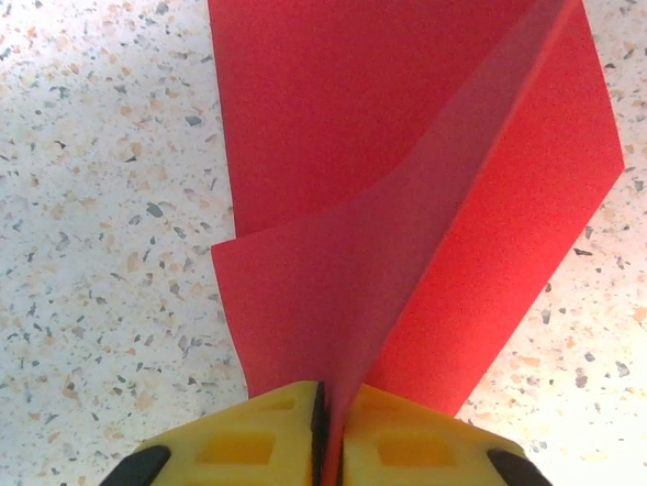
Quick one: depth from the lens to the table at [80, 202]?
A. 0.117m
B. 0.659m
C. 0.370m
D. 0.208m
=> A
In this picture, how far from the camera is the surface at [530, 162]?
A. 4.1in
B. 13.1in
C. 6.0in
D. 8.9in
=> A
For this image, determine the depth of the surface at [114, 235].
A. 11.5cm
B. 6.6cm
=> A
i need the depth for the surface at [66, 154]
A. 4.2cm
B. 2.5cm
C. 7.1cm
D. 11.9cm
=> D
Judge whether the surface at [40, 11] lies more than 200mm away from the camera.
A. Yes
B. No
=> B
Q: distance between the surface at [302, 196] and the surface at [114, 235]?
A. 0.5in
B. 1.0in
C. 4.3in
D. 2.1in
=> D
